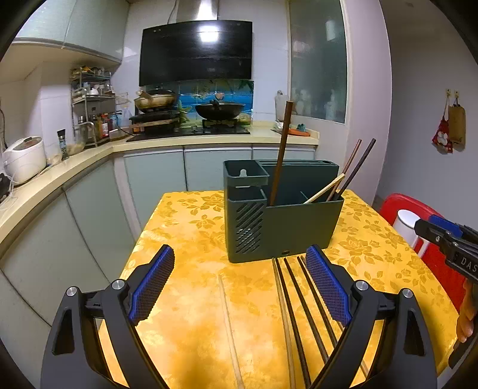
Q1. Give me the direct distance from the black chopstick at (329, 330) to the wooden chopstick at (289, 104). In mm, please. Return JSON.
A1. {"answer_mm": 295}

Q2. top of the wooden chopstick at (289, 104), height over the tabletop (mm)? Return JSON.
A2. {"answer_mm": 259}

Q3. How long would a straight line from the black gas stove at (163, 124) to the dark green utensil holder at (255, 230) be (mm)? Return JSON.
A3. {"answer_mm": 961}

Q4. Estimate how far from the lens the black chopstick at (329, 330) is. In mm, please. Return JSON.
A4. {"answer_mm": 186}

